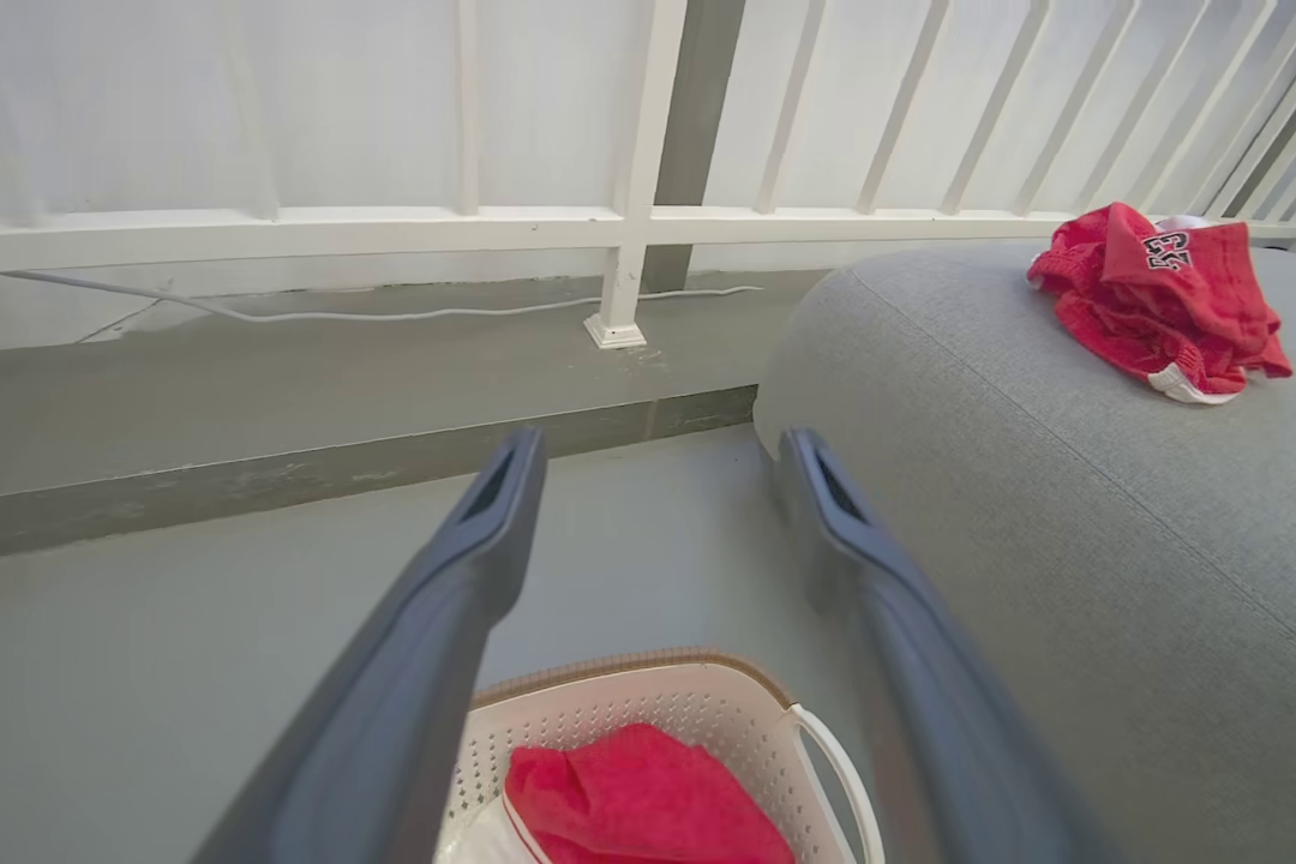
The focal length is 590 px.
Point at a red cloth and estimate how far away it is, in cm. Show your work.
Location: (629, 799)
Opposite edges: (505, 793), (747, 793)
Apparent size = 747 − 505 = 242 px
Physical size ≈ 17.0 cm
Depth = focal length × physical size / apparent size = 590 × 17.0 / 242 = 41.4 cm
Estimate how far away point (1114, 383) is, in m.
0.417
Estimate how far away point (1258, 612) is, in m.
0.308
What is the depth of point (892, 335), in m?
0.505
